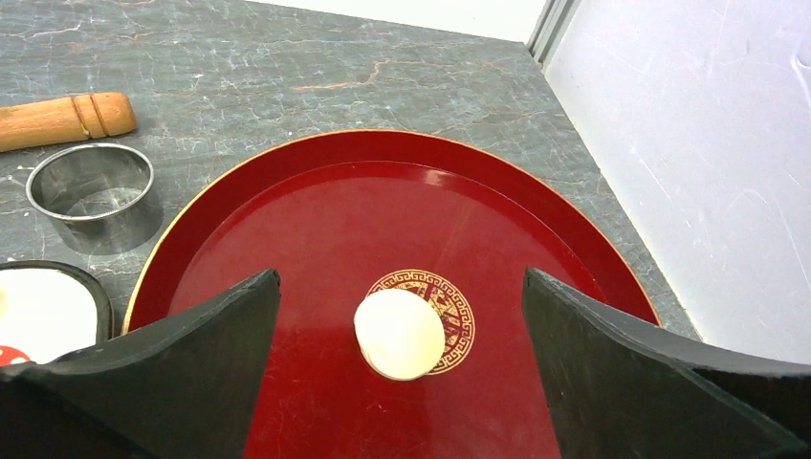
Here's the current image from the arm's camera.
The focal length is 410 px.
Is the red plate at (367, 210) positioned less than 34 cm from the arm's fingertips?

Yes.

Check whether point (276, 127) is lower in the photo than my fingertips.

No.

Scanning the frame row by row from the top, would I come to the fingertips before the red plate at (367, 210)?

No.

